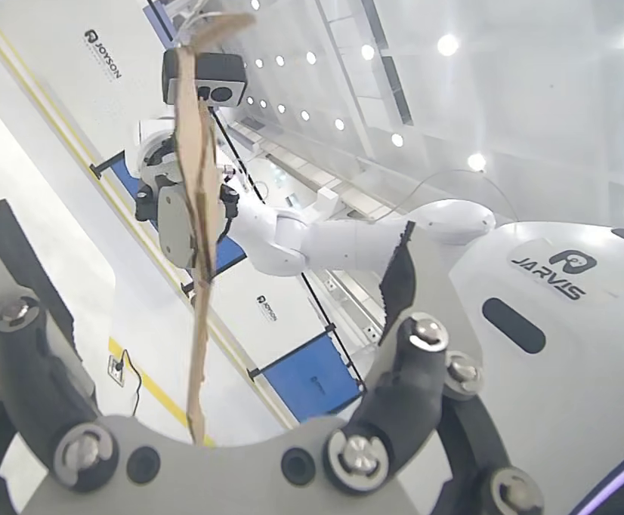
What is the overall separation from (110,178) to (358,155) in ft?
18.346

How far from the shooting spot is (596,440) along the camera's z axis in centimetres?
32.5

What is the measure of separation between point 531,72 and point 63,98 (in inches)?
188.76

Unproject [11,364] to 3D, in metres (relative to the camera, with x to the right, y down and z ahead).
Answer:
(-0.055, 0.021, 0.058)

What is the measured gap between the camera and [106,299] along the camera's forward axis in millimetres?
599

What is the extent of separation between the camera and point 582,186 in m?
4.625

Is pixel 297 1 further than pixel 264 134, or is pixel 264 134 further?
pixel 264 134

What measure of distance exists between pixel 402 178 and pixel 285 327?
153.43 inches

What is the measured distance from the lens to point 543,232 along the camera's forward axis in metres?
0.433

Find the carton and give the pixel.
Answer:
[199, 185]

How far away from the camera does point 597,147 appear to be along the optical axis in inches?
166.49

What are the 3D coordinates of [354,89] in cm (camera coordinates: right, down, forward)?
(78.8, -297.0, 641.3)

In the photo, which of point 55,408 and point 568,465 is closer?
point 55,408

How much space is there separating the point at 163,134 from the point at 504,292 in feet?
1.242

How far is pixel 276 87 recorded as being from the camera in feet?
24.500

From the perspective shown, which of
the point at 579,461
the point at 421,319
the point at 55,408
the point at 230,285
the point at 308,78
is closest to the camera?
the point at 55,408

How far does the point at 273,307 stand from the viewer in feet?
13.249

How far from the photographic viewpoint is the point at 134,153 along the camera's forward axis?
368mm
